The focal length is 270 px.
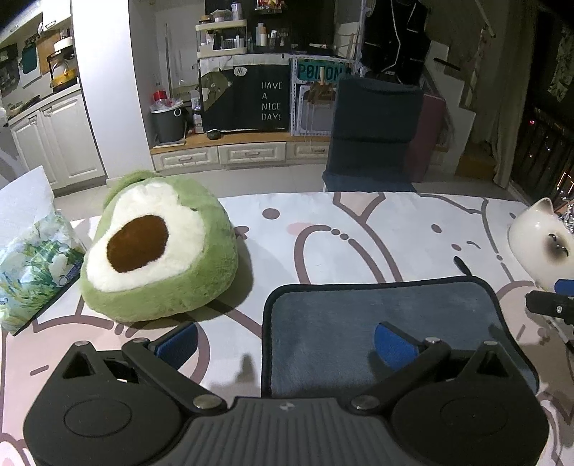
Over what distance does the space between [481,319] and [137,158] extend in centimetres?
211.4

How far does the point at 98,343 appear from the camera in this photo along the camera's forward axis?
0.757 feet

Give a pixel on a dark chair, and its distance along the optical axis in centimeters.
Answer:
(373, 133), 93.2 centimeters

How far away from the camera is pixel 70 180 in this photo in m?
1.643

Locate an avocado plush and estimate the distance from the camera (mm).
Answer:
(158, 251), 214 mm

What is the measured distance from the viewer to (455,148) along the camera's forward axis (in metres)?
1.873

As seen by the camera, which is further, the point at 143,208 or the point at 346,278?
the point at 346,278

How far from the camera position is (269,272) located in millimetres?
307

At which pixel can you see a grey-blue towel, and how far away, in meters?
[323,334], 0.246 meters

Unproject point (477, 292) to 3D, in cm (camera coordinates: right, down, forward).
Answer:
(24.6, 3.9, 27.9)

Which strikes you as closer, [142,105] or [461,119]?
[142,105]

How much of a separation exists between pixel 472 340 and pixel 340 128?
2.893ft

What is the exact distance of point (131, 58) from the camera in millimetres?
1096

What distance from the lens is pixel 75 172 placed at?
1.606 m

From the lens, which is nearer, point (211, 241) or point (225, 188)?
point (211, 241)

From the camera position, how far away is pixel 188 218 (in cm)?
23.3

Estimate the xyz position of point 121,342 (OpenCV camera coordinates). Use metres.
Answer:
(-0.174, 0.085, 0.236)

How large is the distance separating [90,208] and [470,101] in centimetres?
313.9

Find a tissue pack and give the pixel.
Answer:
(32, 265)

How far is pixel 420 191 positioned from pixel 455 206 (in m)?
1.639

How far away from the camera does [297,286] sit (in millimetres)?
276
